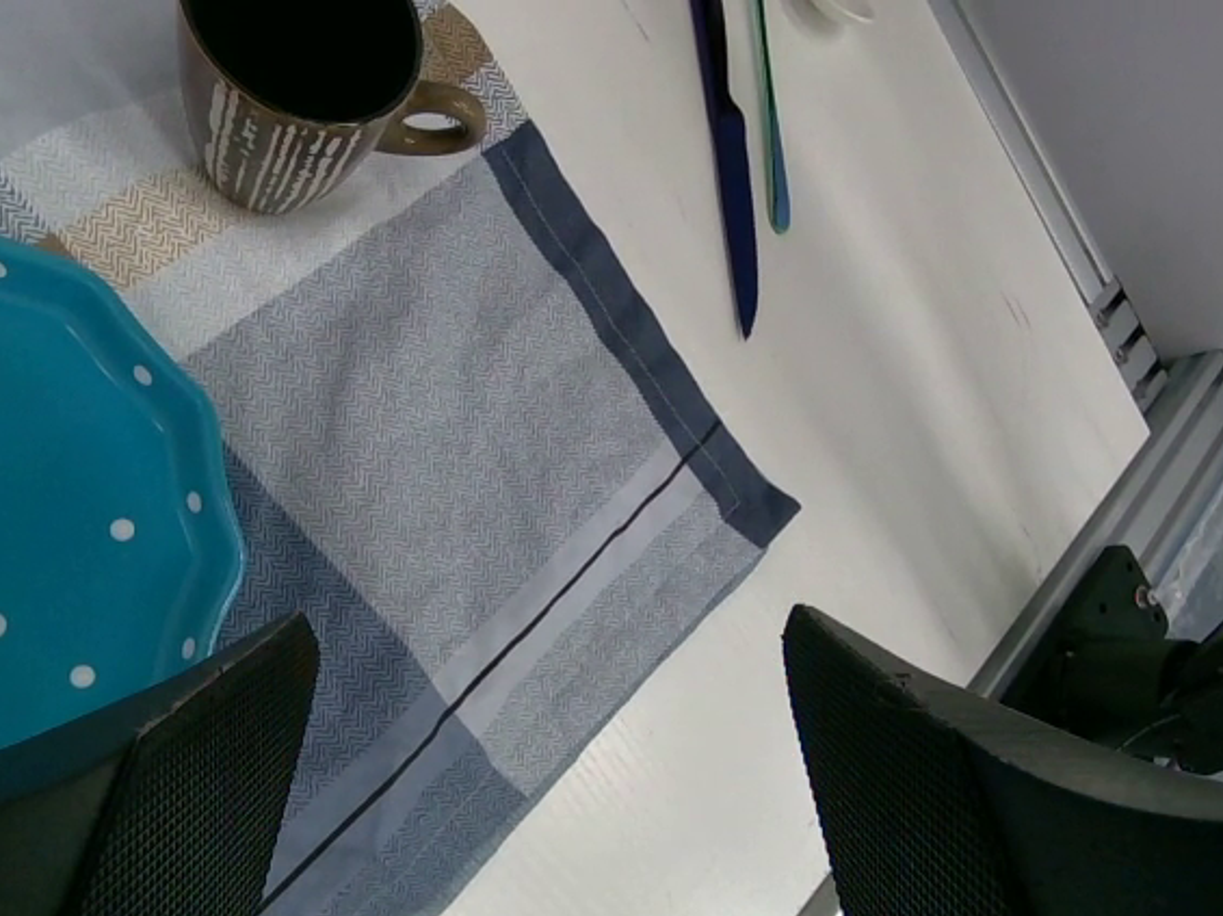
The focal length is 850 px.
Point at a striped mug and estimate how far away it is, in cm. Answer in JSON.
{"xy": [301, 87], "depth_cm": 28.7}
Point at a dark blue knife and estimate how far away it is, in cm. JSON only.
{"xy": [745, 217], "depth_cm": 41.0}
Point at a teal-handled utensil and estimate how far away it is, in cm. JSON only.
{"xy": [778, 185], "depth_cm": 42.4}
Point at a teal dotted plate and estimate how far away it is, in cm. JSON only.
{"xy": [53, 540], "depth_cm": 25.9}
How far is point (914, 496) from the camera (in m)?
0.447
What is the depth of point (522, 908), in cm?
32.6
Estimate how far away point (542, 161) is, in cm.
35.7
